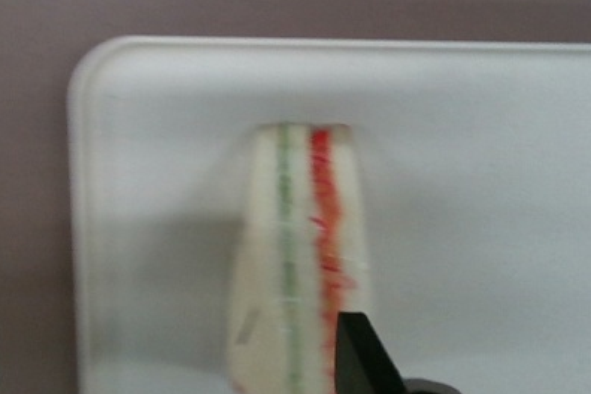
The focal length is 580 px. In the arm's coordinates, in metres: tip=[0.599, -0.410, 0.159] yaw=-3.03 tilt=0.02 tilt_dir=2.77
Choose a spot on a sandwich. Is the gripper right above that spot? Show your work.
Sandwich: pixel (300, 275)
Where the gripper would land: (183, 180)
Error right in the picture: about 0.055 m
Error up in the picture: about -0.031 m
Picture right, in the arm's axes = (cos(yaw), sin(yaw)) = (cos(-3.03), sin(-3.03)) = (-0.994, -0.111)
Picture up, in the arm's axes = (-sin(yaw), cos(yaw)) = (0.111, -0.994)
Move = error right * picture right + error up * picture up = 0.055 * (-0.994, -0.111) + (-0.031) * (0.111, -0.994) = (-0.058, 0.025) m
Target = tip + move = (0.599, -0.410) + (-0.058, 0.025) = (0.541, -0.385) m
Length of the move = sqrt((-0.058)^2 + 0.025^2) = 0.063 m
Lined up (within 0.02 m)? 0.063 >= 0.02, so no
